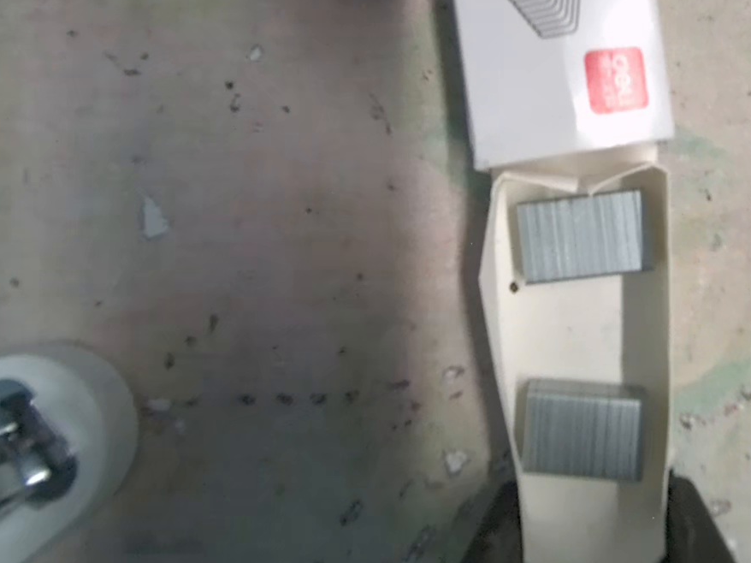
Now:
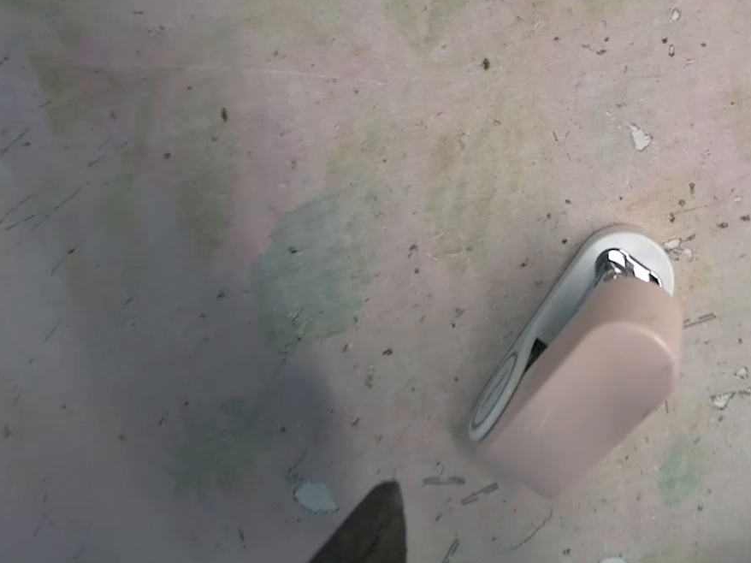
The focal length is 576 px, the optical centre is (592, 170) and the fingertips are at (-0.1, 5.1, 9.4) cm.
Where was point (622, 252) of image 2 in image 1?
[31, 399]
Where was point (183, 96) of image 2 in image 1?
out of view
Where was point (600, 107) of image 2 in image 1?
[106, 153]
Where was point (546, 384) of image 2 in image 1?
out of view
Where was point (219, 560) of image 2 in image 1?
out of view
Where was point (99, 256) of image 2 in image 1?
out of view
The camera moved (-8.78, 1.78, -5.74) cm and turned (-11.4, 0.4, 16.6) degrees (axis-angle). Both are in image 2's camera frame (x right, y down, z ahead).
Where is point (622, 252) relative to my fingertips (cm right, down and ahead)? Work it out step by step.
Same point in image 1: (31, 399)
Lens distortion: small
With the camera's turn undone = (31, 399) rotated by (11.4, -0.4, -16.6) degrees = (135, 414)
Shift in x = 135 - 622 = -487 px
Pixels from centre = 135 - 592 = -457 px
Depth = (focal length · move right - pixels from centre · move ahead) / shift = (576 · (-8.78) - (-457) · (-5.74)) / (-487) = (-5057.28 - 2623.18) / (-487) = -7680.46 / (-487) = 15.8 cm
Right of the camera ≈ 0.8 cm
Down from the camera ≈ 2.1 cm
Offset = (right, down, depth) - fingertips = (0.8, 2.1, 15.8) - (-0.1, 5.1, 9.4) = (0.9, -3.0, 6.4) cm
Between the fingers? no
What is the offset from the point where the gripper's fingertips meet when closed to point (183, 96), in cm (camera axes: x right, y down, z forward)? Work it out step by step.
Same point in image 1: out of view, so can't triangulate
Estimated depth ≈ 15.3 cm
Right of the camera = (x - centre x) · depth / focal length = (183 - 592) · 15.3 / 576 = -10.9 cm
Down from the camera = (y - centre y) · depth / focal length = (96 - 170) · 15.3 / 576 = -2.0 cm
Offset = (right, down, depth) - fingertips = (-10.9, -2.0, 15.3) - (-0.1, 5.1, 9.4) = (-10.8, -7.1, 5.9) cm
Between the fingers? no
